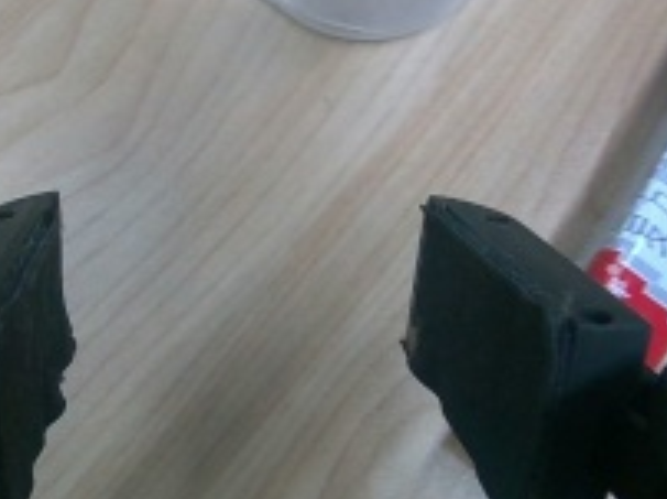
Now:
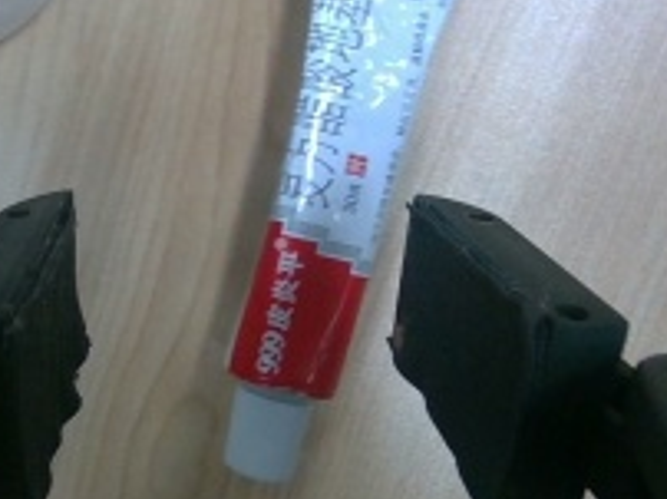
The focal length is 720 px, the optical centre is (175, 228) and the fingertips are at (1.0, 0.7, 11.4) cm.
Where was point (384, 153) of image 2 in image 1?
out of view
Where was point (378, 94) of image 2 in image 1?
out of view
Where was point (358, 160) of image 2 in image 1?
out of view
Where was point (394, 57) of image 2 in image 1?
out of view
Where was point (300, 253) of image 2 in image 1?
[629, 285]
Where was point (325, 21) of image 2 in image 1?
out of view
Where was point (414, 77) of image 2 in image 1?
out of view
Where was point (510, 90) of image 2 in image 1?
out of view
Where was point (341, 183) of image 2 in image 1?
out of view
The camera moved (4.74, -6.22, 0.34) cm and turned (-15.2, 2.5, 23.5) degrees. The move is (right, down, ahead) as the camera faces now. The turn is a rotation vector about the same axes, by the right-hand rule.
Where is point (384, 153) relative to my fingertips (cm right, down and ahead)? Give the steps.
Match in image 1: out of view, so can't triangulate
Depth ~ 12.8 cm
Right of the camera = (x - centre x) * depth / focal length = (384 - 175) * 12.8 / 720 = 3.7 cm
Down from the camera = (y - centre y) * depth / focal length = (153 - 228) * 12.8 / 720 = -1.3 cm
Offset = (right, down, depth) - fingertips = (3.7, -1.3, 12.8) - (1.0, 0.7, 11.4) = (2.7, -2.0, 1.4) cm
If I closed now, would that point be between the fingertips? no
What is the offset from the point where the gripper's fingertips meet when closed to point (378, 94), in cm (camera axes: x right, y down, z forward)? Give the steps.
Match in image 1: out of view, so can't triangulate
Depth ~ 12.8 cm
Right of the camera = (x - centre x) * depth / focal length = (378 - 175) * 12.8 / 720 = 3.6 cm
Down from the camera = (y - centre y) * depth / focal length = (94 - 228) * 12.8 / 720 = -2.4 cm
Offset = (right, down, depth) - fingertips = (3.6, -2.4, 12.8) - (1.0, 0.7, 11.4) = (2.6, -3.1, 1.4) cm
If I closed now, would that point be between the fingertips? no
